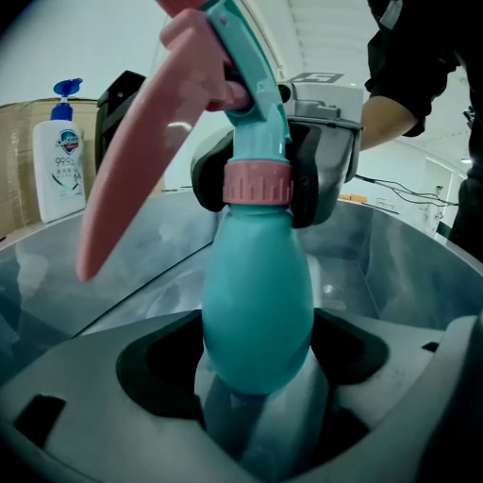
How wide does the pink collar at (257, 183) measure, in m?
0.013 m
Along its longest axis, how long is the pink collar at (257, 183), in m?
0.021 m
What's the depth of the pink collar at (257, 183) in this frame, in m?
0.040 m
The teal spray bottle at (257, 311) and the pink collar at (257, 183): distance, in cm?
4.0 cm
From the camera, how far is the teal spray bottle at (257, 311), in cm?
4.3 cm
